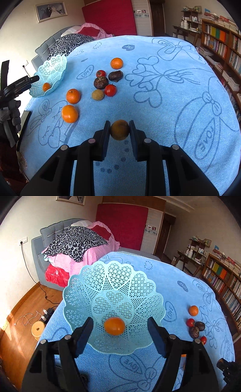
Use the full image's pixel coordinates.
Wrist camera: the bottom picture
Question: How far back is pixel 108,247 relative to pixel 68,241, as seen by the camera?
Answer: The additional distance from the camera to pixel 108,247, beyond pixel 68,241, is 39.1 cm.

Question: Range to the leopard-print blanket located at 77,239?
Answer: The camera sees the leopard-print blanket located at 77,239 at a depth of 89.5 cm.

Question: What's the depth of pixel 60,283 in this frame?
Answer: Pixel 60,283 is at a depth of 113.2 cm.

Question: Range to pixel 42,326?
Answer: In camera coordinates, pixel 42,326 has a depth of 65.2 cm.

